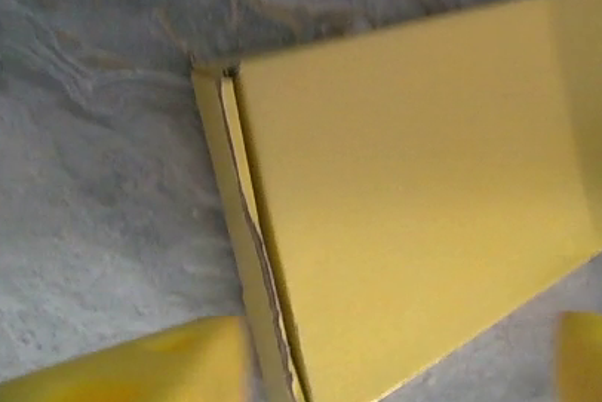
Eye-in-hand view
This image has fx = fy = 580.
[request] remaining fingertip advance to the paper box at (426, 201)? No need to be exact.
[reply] 4 inches.
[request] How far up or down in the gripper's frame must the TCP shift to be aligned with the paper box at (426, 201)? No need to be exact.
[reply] 2 inches down.
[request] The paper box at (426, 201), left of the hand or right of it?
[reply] Right.
